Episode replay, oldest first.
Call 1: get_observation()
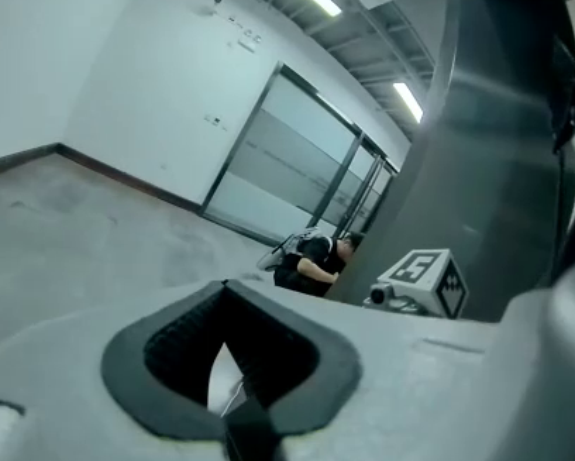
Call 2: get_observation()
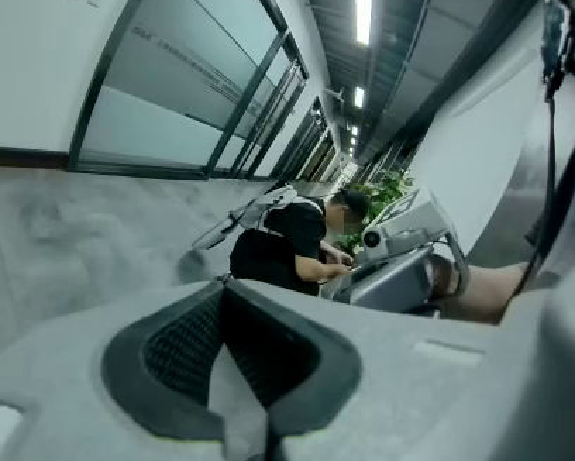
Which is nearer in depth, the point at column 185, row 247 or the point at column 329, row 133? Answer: The point at column 185, row 247
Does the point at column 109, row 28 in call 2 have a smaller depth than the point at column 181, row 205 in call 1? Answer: Yes
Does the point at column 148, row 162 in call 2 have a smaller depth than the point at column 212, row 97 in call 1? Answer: Yes
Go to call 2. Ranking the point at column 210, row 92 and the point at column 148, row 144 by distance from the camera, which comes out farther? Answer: The point at column 210, row 92
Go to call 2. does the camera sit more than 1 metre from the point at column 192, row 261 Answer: Yes
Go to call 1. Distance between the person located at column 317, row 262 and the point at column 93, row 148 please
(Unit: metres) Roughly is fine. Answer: Approximately 3.0 metres
